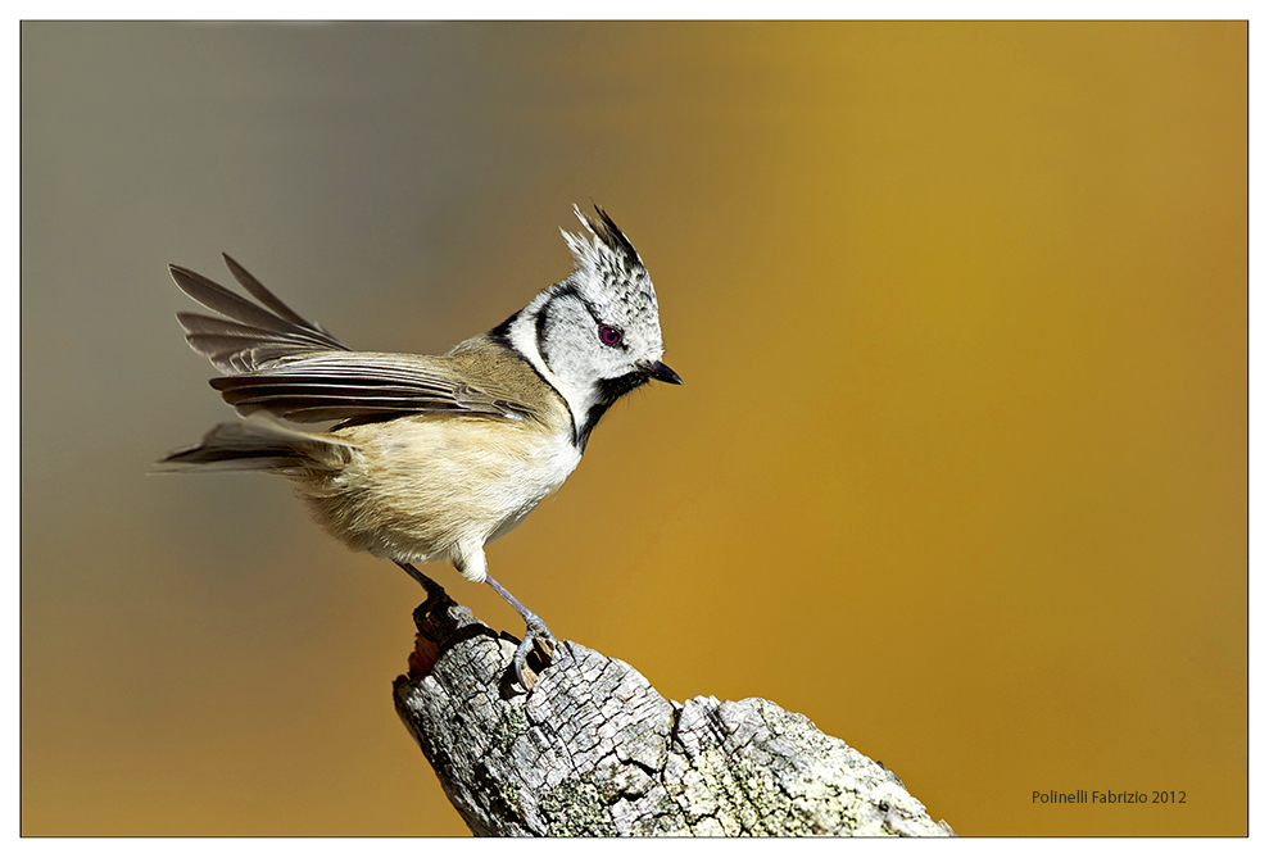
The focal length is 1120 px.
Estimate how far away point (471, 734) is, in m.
0.219
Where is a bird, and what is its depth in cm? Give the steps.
Location: (430, 409)
Edges: (157, 463), (680, 378)
Apparent size = √((680 - 157)² + (463 - 378)²) = 530 px
True size ≈ 11.2 cm
Depth = focal length · true size / apparent size = 1120 · 11.2 / 530 = 23.7 cm
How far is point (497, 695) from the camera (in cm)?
21.9
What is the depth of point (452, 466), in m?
0.232
